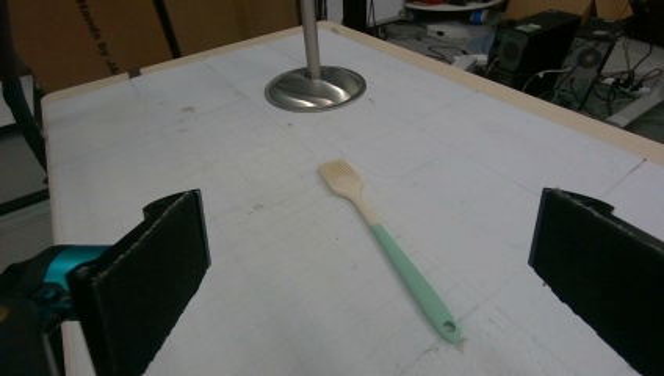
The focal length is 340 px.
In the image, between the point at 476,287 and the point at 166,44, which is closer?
the point at 476,287

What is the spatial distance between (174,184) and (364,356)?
254 mm

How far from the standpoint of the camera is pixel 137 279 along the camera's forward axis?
0.06m

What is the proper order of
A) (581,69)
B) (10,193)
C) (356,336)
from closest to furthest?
1. (356,336)
2. (10,193)
3. (581,69)

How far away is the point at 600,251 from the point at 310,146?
13.17 inches

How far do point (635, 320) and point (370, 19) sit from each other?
2547mm

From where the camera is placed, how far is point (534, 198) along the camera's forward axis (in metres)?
0.31

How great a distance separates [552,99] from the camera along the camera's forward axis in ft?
5.25

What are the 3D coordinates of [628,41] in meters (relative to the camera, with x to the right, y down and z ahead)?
(1.825, -0.897, 2.085)

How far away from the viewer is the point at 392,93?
0.47 meters

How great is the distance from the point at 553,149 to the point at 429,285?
0.23 meters

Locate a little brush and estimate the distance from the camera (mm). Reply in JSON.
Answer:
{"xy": [384, 235], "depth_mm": 279}

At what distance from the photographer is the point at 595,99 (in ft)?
5.17

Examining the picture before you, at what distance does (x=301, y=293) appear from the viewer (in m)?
0.25

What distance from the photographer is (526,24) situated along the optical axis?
1502mm

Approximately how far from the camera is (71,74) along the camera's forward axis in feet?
5.54

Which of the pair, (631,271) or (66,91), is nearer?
(631,271)

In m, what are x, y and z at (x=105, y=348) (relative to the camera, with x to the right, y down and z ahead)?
(-0.036, 0.026, 0.053)
